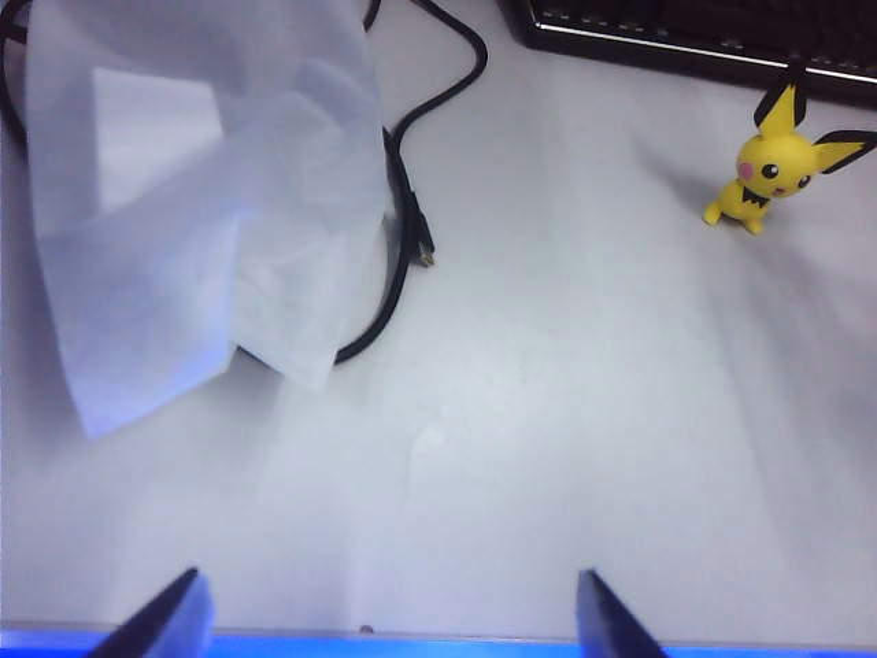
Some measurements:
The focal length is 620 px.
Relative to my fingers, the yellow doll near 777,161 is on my right.
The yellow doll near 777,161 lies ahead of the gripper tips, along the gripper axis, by 21 cm.
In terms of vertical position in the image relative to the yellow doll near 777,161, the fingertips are further down.
